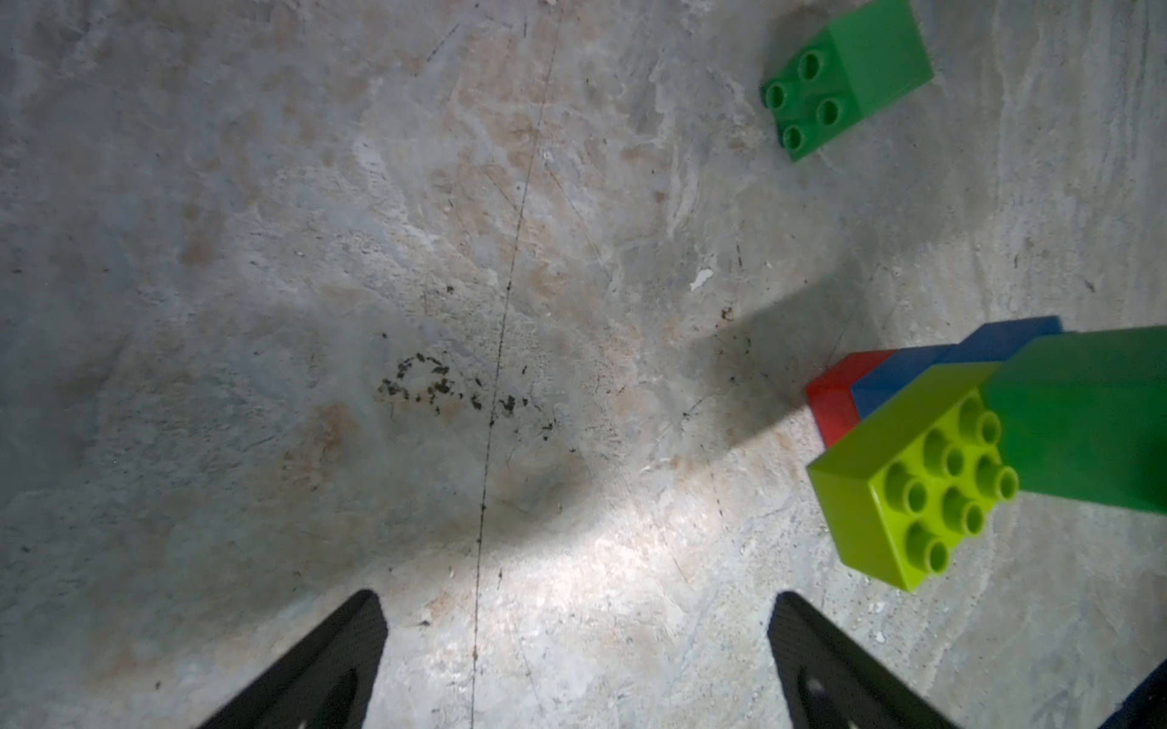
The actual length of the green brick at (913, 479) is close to 2.1 inches.
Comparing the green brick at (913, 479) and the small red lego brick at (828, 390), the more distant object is the small red lego brick.
